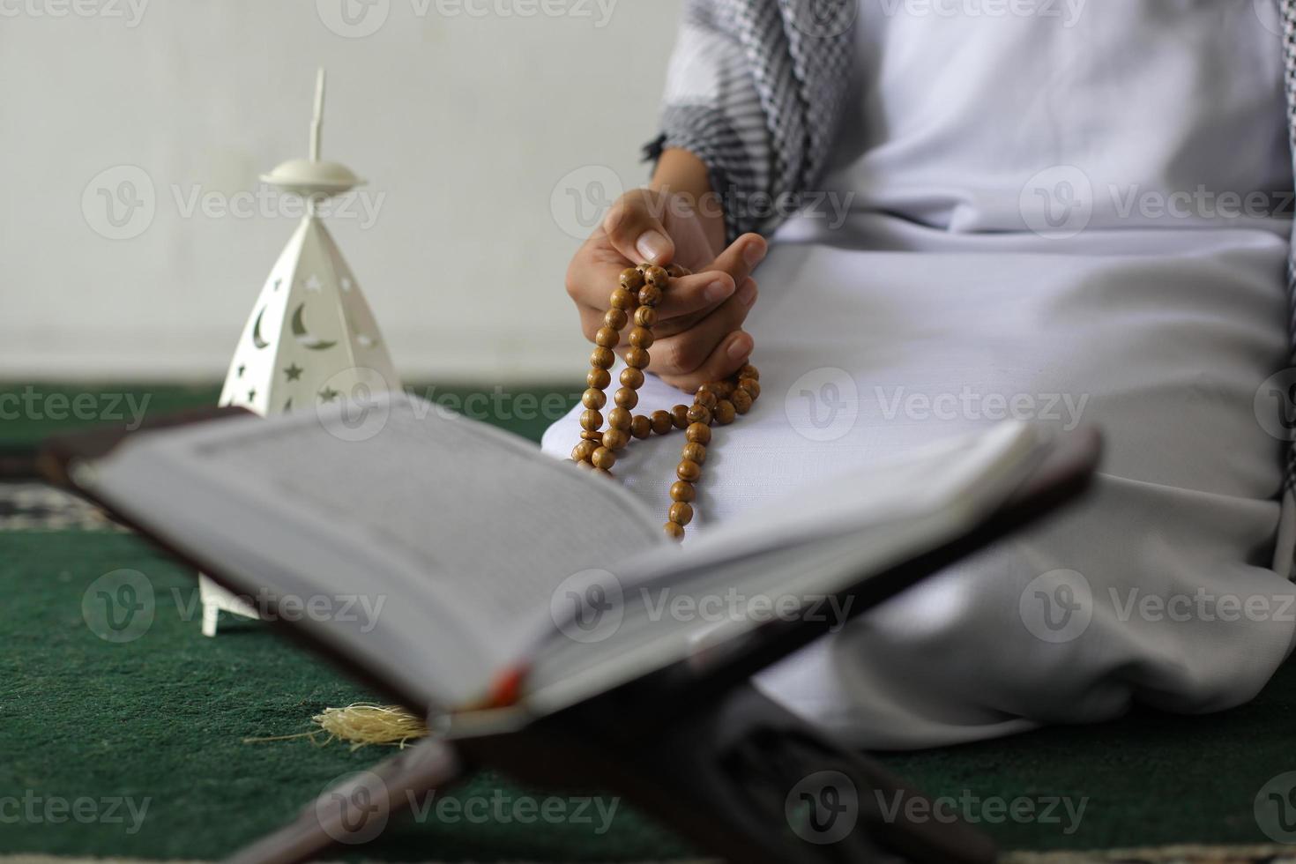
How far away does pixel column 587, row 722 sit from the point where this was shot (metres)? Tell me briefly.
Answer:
It's 0.635 metres away.
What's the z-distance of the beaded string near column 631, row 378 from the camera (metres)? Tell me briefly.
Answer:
0.876 metres from the camera.
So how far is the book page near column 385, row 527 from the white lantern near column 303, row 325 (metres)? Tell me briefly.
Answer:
roughly 0.423 metres
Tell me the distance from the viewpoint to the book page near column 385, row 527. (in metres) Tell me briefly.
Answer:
The camera is 0.623 metres from the book page near column 385, row 527.
